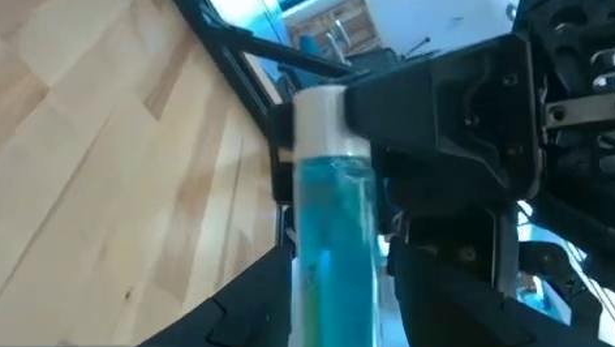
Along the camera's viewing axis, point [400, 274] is 4.0 in out.
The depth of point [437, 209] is 7.9 in.
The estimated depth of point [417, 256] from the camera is 3.8 in.
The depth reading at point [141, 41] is 17.2 in.
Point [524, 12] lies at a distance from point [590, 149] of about 5.1 in.
